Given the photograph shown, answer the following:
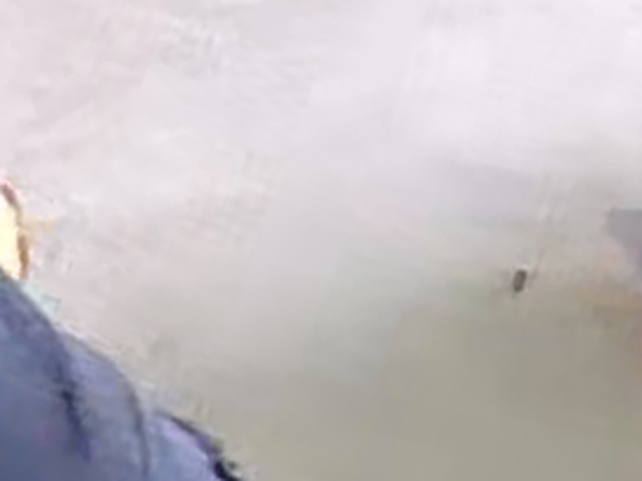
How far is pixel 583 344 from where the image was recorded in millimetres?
1167

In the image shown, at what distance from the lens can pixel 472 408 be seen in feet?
3.794

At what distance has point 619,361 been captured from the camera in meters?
1.159

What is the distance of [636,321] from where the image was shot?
115.9 centimetres

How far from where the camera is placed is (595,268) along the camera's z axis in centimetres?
119.9

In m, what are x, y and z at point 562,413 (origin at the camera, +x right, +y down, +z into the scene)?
(0.153, 0.110, 1.151)

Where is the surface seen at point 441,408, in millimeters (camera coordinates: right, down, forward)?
(78, 108, 1164)

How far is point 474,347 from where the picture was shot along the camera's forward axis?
1.187 m

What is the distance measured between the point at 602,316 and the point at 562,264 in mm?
74

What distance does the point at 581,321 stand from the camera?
3.839ft

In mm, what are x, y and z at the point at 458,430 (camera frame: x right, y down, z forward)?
(86, 120, 1140)

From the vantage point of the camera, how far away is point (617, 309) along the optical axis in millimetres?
1167

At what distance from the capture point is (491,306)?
120.8 centimetres
